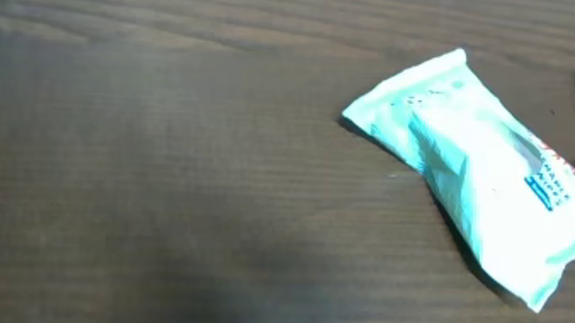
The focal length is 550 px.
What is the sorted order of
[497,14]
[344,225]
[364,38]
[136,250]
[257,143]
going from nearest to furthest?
[136,250] < [344,225] < [257,143] < [364,38] < [497,14]

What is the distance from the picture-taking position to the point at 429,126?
0.25 metres

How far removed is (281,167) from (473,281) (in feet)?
0.33

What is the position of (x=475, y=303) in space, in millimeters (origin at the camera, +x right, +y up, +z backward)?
(80, -60, -227)

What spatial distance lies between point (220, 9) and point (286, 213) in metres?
0.14

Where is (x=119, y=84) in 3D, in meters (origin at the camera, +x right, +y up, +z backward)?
(-0.080, 0.037, -0.272)

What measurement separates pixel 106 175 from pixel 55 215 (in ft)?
0.09

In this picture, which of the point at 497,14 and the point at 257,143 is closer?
the point at 257,143

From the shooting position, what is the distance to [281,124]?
0.892 feet

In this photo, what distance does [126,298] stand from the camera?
0.684ft

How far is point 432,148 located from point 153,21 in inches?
6.42

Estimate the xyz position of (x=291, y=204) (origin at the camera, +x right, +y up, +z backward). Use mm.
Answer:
(2, -19, -244)

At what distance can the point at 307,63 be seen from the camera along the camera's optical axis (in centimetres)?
30.1

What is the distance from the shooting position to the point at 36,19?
0.953 ft

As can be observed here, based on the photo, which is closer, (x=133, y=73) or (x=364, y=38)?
(x=133, y=73)

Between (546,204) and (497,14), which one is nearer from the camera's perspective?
(546,204)

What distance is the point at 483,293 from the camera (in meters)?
0.23

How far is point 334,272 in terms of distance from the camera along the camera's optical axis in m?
0.23

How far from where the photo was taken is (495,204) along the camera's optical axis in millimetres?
221

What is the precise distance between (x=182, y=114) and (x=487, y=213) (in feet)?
0.48

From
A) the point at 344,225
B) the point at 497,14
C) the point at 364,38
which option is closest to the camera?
the point at 344,225

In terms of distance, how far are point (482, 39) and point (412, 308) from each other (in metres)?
0.19

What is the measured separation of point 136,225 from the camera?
227mm
